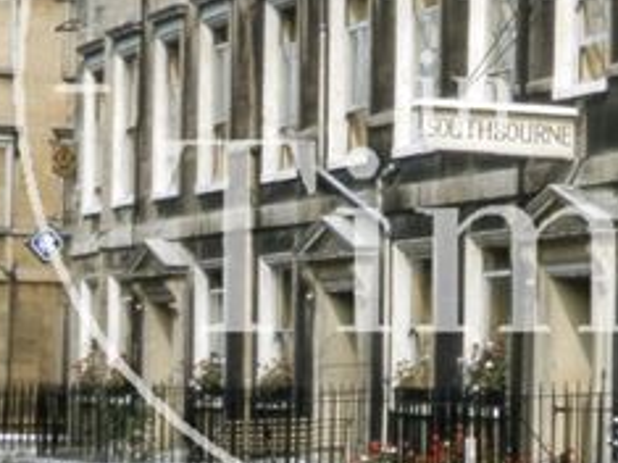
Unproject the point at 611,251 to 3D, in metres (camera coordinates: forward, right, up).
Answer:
(26.09, 3.14, -0.21)

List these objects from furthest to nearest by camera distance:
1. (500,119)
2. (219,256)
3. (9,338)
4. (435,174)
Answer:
(9,338), (219,256), (435,174), (500,119)

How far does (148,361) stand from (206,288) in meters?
2.45

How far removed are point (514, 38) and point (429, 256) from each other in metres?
3.30

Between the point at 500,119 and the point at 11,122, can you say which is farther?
the point at 11,122

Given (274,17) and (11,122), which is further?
(11,122)

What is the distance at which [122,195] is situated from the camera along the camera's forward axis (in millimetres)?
40740

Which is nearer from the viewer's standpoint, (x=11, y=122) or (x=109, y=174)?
(x=109, y=174)

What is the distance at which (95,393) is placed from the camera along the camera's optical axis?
38.9 metres

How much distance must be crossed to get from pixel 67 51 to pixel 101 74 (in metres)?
15.4

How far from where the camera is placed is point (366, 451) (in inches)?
1090

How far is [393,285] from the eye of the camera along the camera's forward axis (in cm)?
3116

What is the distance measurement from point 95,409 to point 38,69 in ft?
71.3

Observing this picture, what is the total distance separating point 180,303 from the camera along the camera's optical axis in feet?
125

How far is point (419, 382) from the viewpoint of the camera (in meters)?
30.4

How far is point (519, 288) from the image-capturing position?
2789cm

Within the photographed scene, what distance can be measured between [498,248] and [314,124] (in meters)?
5.28

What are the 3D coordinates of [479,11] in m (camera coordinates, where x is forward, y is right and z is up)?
(29.18, 1.98, 2.55)

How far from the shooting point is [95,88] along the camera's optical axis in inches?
1654

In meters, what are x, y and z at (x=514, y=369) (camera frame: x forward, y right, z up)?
(27.97, 2.28, -1.53)

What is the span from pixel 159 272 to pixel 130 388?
1.91 m

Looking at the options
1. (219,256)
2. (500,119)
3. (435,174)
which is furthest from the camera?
(219,256)

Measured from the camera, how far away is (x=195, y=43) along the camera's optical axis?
1476 inches
